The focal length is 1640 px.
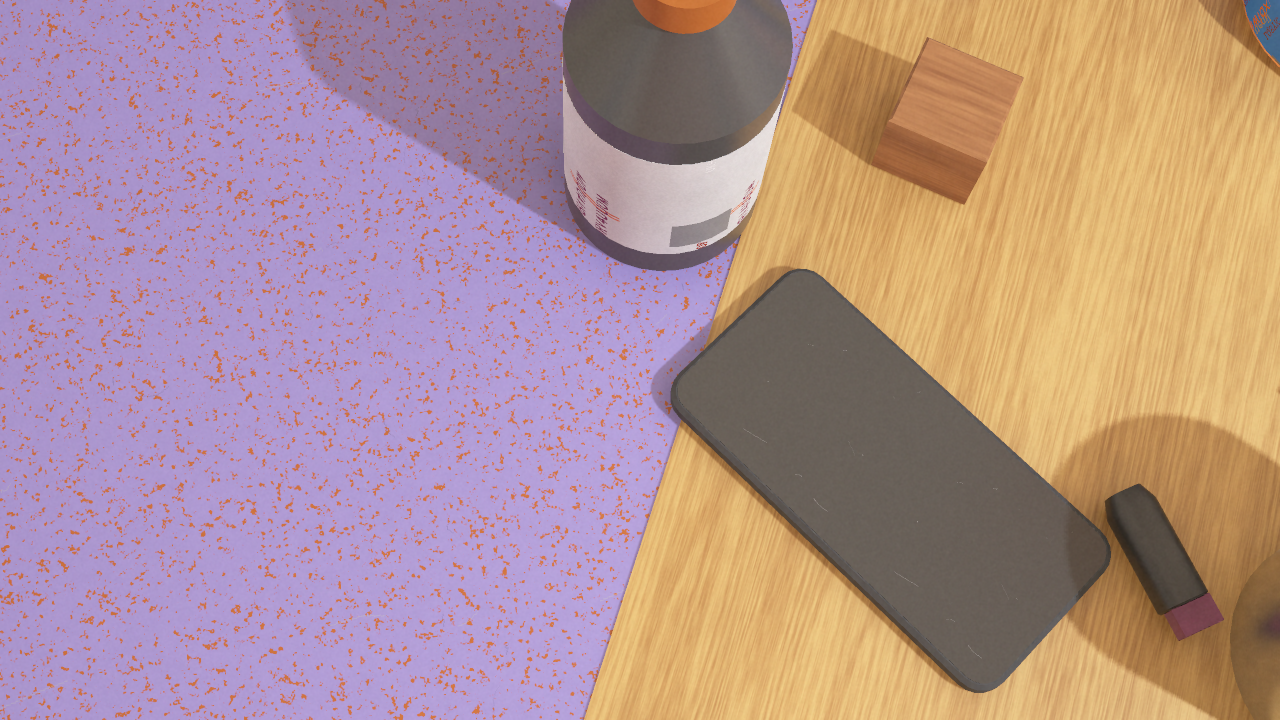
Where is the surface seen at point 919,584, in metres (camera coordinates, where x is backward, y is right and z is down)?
(-0.517, 0.088, 0.071)

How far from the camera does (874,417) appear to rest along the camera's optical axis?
53.4cm

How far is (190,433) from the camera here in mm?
533

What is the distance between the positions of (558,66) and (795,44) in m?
0.09

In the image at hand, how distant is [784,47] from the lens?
1.556ft

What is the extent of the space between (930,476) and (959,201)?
0.10 metres

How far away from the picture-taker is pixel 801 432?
1.745ft

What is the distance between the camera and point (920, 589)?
516 millimetres

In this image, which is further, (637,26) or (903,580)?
(903,580)

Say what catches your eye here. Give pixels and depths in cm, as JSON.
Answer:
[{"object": "plug", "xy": [1161, 561], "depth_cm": 51.5}, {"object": "block", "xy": [946, 120], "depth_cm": 54.1}]

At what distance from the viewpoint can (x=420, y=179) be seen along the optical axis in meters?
0.57

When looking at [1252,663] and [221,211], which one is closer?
[1252,663]

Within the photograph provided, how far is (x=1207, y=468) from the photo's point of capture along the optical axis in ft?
1.78

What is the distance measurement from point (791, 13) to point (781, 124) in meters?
0.04

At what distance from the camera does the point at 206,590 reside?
517 millimetres

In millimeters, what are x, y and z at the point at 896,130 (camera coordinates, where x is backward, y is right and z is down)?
(-544, 85, -76)

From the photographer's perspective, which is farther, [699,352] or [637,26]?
[699,352]

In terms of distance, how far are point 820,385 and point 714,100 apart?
118mm
